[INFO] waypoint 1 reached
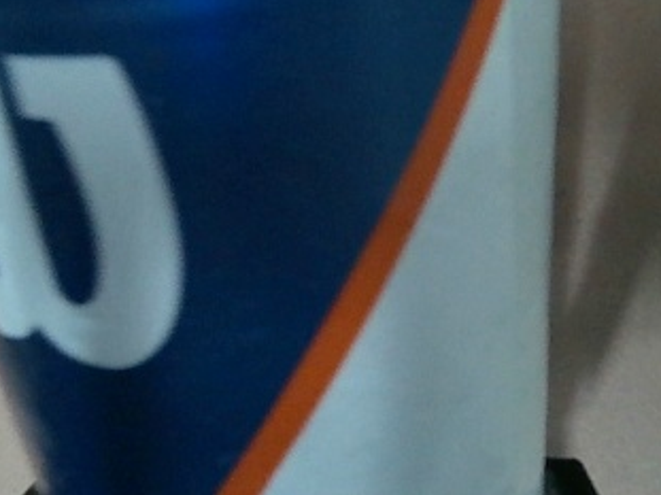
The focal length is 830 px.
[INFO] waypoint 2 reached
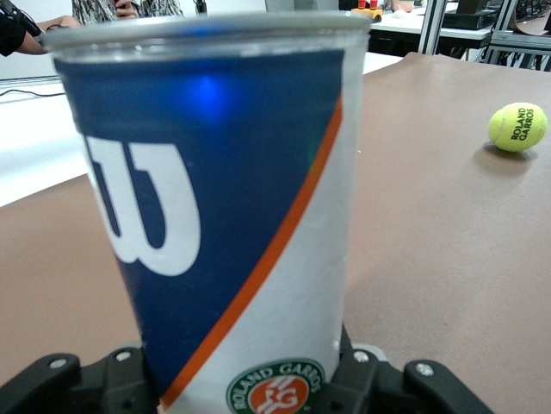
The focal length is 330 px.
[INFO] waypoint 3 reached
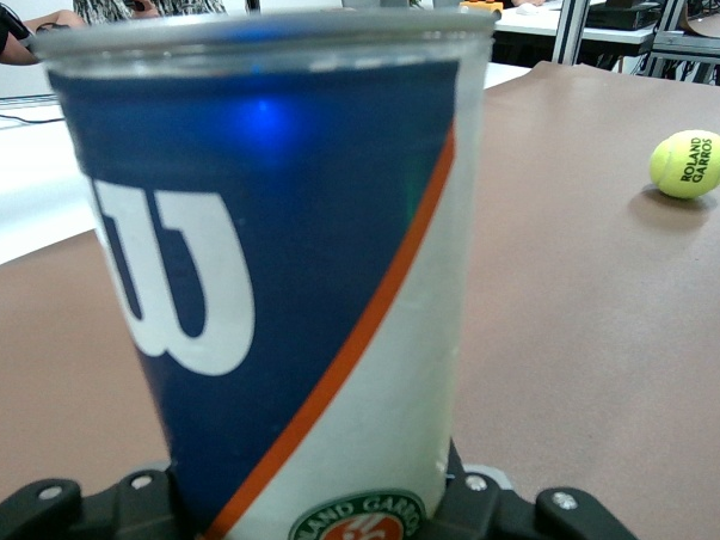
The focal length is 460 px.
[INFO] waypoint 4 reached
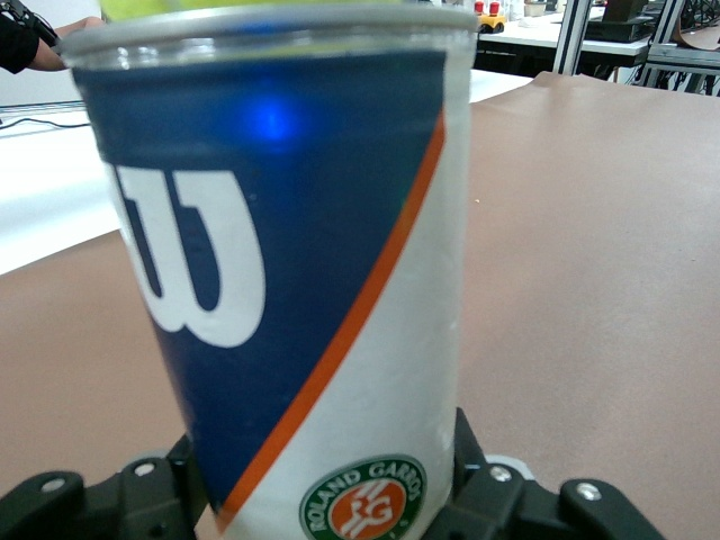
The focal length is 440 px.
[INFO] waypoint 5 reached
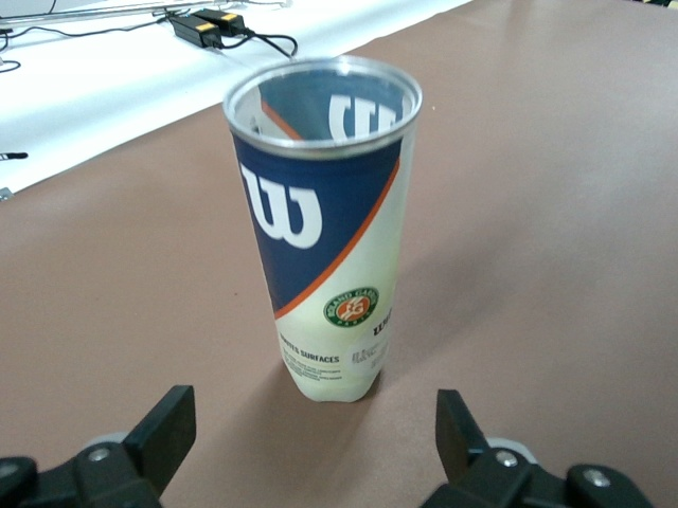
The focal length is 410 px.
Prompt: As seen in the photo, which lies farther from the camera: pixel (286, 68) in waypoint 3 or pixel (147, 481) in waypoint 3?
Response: pixel (147, 481) in waypoint 3

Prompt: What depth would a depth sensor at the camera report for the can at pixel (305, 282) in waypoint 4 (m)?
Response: 0.071 m

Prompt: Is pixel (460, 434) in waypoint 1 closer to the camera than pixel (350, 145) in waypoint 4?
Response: no

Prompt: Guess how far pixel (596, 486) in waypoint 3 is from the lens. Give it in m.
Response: 0.226 m

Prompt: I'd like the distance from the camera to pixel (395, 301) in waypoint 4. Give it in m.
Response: 0.077 m

